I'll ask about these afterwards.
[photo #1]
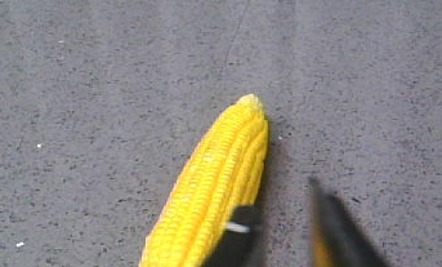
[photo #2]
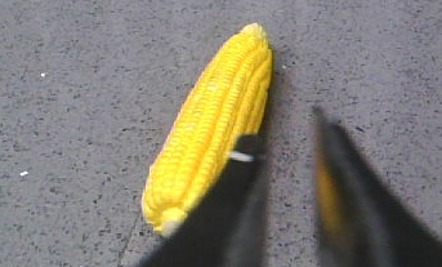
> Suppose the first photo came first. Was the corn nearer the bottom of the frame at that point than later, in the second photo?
yes
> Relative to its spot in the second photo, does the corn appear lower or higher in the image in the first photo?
lower
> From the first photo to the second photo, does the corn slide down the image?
no
